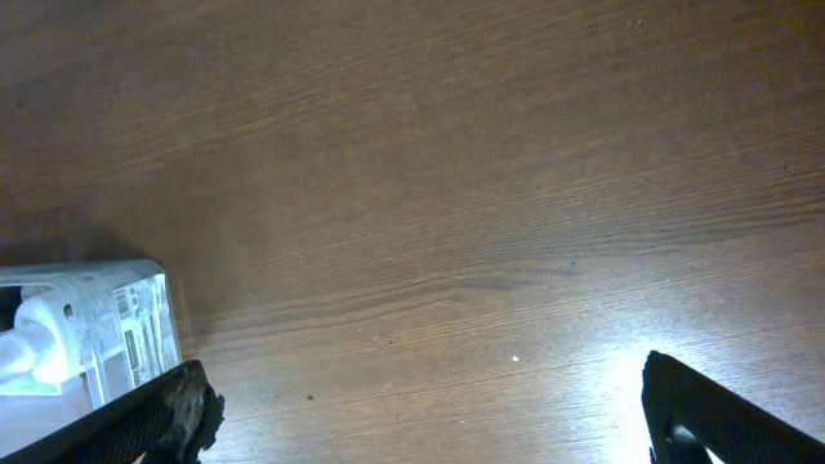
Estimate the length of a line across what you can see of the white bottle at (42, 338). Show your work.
Real size ~ 5.9 cm
Opposite edges: (42, 294), (42, 380)
Apparent size = 380 - 294 = 86 px
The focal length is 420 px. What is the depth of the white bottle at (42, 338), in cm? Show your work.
Distance from the camera = focal length * real size / apparent size = 420 * 5.9 / 86 = 28.8 cm
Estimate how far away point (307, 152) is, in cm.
34.0
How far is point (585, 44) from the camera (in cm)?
30.3
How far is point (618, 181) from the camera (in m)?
0.31
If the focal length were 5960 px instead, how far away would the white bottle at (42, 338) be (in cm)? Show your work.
Distance from the camera = focal length * real size / apparent size = 5960 * 5.9 / 86 = 408.9 cm
